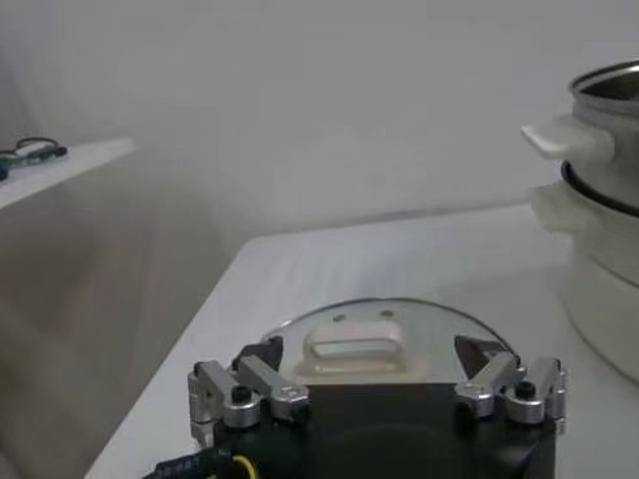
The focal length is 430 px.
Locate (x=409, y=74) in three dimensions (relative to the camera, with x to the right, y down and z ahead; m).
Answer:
(0.137, -0.248, 0.645)

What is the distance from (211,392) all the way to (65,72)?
765mm

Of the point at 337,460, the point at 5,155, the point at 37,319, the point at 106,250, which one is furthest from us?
the point at 37,319

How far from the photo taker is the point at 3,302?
0.987 metres

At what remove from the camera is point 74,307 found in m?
0.958

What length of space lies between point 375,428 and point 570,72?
25.51 inches

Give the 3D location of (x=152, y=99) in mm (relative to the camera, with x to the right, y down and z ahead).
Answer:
(-277, -233, 735)

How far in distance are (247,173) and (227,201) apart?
2.67 inches

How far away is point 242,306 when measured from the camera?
22.73 inches

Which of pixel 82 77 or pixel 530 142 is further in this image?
pixel 82 77

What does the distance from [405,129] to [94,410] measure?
1.013 metres

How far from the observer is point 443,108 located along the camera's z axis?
0.655m

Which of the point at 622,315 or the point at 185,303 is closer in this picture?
the point at 622,315

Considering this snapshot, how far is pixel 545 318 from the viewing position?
1.385ft

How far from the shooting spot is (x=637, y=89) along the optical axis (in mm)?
390

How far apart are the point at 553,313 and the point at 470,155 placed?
32.7 cm

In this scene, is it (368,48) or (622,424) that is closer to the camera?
(622,424)

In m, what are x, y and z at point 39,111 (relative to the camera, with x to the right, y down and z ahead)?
(-0.489, -0.224, 0.780)

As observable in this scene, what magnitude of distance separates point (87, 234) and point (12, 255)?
19.7cm

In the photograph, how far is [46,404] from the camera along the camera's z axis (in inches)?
43.82

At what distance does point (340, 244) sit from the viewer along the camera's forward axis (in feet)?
2.259

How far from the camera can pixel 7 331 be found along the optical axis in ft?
3.357

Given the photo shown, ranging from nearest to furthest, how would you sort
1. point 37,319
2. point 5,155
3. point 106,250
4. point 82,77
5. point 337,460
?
point 337,460 < point 5,155 < point 82,77 < point 106,250 < point 37,319
